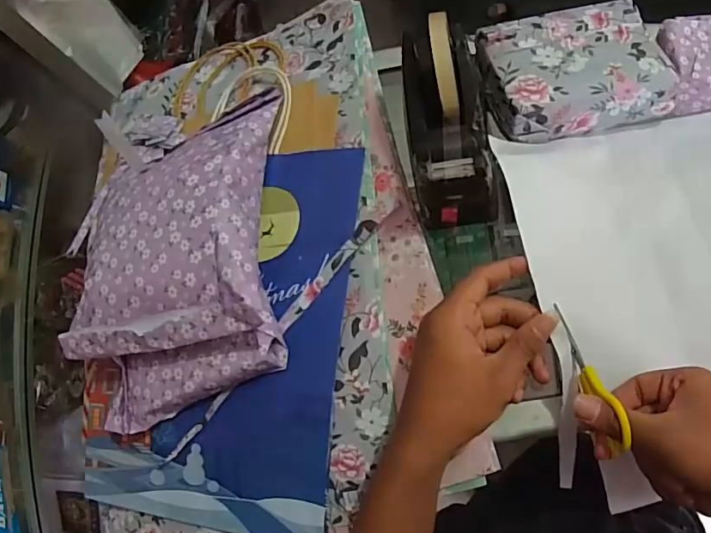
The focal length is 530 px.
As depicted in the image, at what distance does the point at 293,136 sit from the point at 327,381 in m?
0.23

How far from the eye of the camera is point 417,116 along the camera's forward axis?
401 mm

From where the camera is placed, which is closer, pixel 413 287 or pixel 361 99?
pixel 413 287

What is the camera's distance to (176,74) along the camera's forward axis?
1.848ft

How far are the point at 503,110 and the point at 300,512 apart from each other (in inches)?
14.11

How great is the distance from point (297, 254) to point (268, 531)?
0.23 m

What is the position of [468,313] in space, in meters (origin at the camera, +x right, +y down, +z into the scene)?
(0.074, 0.031, 0.342)

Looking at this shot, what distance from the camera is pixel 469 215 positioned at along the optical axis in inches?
15.95

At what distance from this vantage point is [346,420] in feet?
1.30

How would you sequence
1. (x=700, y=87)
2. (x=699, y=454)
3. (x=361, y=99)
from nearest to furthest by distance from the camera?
1. (x=699, y=454)
2. (x=700, y=87)
3. (x=361, y=99)

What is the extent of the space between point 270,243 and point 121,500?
276 millimetres

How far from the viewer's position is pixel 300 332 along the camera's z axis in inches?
16.49

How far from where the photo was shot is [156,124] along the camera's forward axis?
50.1cm

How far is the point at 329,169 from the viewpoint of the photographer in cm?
46.4

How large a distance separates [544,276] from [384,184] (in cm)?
15.9

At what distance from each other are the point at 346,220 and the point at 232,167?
0.347 ft

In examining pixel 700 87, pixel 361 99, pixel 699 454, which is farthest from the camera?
pixel 361 99

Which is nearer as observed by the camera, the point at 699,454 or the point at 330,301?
the point at 699,454

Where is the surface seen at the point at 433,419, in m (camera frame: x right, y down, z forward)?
(0.048, 0.097, 0.323)

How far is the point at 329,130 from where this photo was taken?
474 mm

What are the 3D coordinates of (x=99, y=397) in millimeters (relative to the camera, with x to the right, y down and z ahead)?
(-254, 111, 456)

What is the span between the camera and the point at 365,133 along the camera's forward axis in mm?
459
